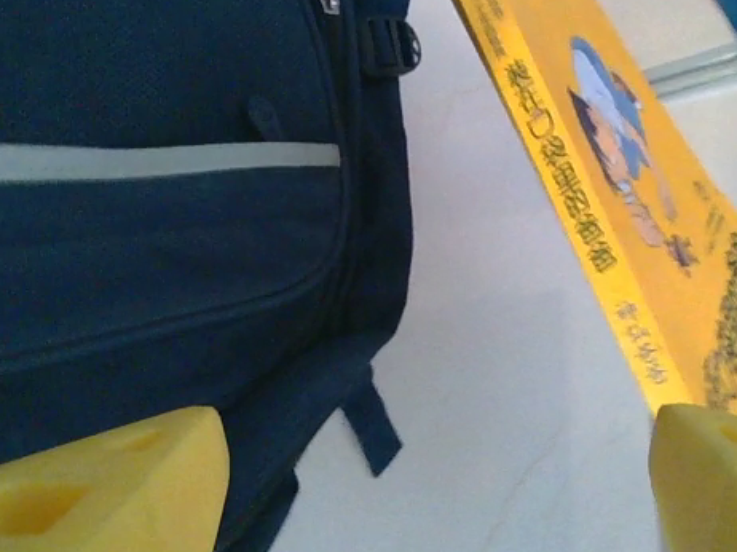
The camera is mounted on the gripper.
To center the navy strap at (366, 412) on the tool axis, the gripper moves 3.6 cm to the left and 16.8 cm down.
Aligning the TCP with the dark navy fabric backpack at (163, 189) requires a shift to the left.
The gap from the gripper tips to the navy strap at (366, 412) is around 24.8 cm.
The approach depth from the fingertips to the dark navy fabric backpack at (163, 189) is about 10.7 cm.
